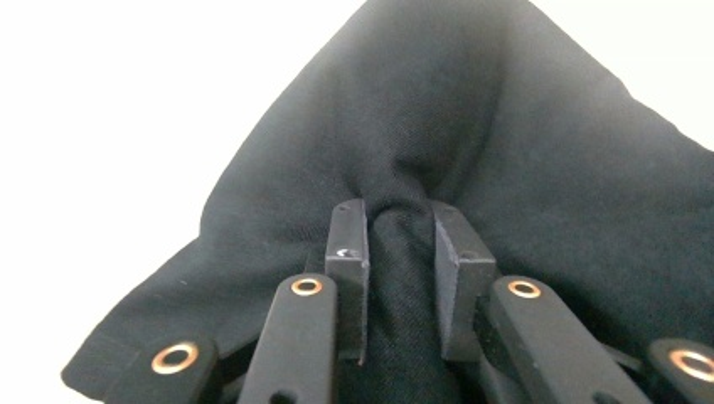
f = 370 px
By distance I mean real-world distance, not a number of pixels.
| straight-line distance the point at 288,148 to the point at 88,369 | 8.1 cm |
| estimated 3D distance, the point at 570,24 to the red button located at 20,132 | not in the image |
| pixel of the black cloth | 404,127 |
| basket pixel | not visible |
